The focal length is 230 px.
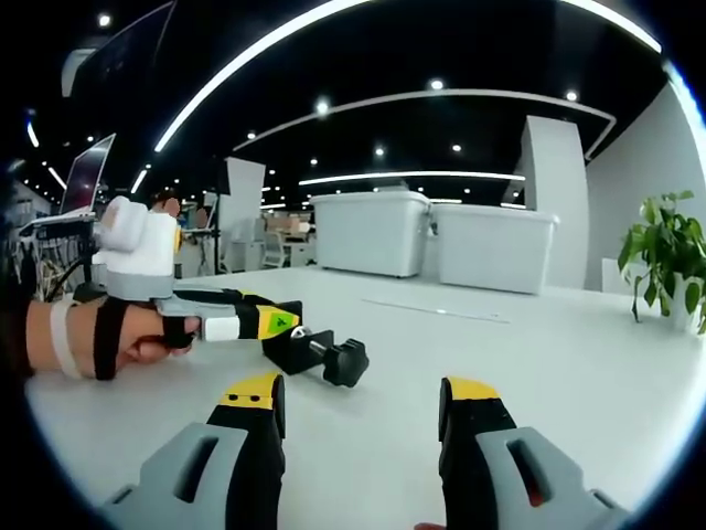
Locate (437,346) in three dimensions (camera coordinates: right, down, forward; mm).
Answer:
(89, 96, 257)

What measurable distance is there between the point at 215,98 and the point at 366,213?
11.294 ft

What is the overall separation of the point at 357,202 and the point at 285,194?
4.707m

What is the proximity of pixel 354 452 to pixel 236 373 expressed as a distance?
0.406 feet

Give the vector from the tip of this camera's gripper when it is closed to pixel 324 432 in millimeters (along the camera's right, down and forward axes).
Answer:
(-35, 48, -11)

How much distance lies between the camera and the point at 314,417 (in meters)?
0.129

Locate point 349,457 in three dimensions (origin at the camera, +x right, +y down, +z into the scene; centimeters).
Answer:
(-0.8, 10.7, 9.7)

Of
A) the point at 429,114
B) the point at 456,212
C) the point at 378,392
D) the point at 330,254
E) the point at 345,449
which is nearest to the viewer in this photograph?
the point at 345,449

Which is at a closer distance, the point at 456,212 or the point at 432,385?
the point at 432,385

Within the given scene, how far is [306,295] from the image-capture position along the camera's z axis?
47.0 cm

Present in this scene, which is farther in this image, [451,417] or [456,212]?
[456,212]

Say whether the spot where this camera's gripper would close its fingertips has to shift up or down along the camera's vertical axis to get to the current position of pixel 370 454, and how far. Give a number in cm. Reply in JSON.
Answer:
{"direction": "down", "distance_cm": 5.2}

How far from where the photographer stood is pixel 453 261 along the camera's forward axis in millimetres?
658

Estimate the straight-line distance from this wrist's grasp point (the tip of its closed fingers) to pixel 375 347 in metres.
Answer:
0.130

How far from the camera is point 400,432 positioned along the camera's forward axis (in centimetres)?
11.9

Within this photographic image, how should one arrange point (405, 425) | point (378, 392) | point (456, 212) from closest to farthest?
point (405, 425), point (378, 392), point (456, 212)

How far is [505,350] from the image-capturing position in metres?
0.233

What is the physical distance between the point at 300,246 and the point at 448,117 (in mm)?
2985

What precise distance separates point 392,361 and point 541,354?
18.9cm

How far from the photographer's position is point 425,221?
78.6cm

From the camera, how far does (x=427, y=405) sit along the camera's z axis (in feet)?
0.482

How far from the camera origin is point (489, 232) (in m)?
0.585

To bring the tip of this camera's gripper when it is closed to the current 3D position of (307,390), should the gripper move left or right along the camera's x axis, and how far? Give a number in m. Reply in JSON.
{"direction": "left", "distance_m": 0.055}

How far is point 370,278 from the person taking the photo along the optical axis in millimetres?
746

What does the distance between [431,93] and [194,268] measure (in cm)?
312.5

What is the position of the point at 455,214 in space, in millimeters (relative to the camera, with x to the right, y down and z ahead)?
(265, -148, 623)
